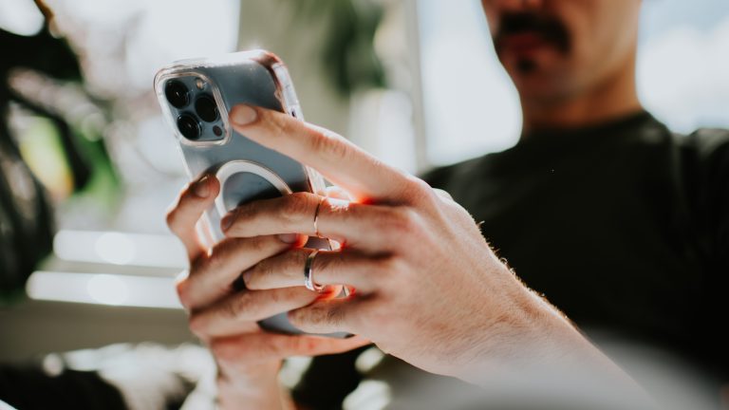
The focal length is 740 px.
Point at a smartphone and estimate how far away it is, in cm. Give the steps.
Pixel: (226, 147)
Edge pixels: (206, 59), (328, 335)
Span in the image = √((328 - 206)² + (335 - 59)²) = 302 px
True span ≈ 14.2 cm
Distance from the camera = focal length × true span / span in the image = 740 × 14.2 / 302 = 34.8 cm
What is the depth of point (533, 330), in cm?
33.4
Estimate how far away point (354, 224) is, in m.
0.297
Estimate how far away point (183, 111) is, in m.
0.349
